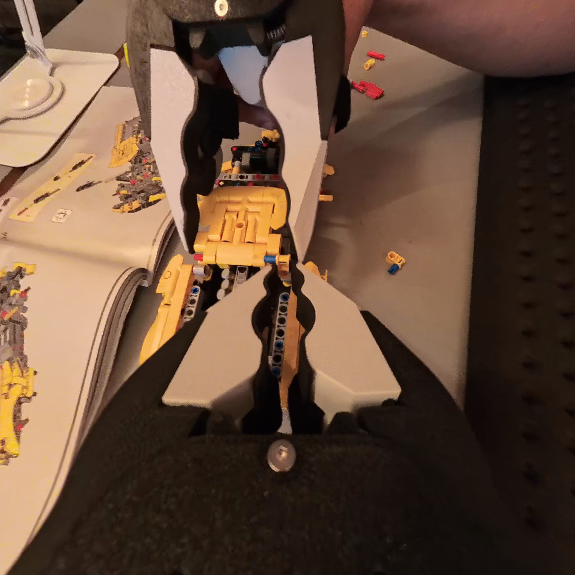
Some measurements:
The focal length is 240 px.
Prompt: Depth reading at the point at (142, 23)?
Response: about 4.5 inches

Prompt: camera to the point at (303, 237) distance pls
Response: about 5.5 inches

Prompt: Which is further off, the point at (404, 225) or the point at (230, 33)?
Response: the point at (404, 225)

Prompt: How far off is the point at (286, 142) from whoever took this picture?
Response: about 4.7 inches

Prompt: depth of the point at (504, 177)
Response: about 8.5 inches

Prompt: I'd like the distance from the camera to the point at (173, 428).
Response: about 2.3 inches

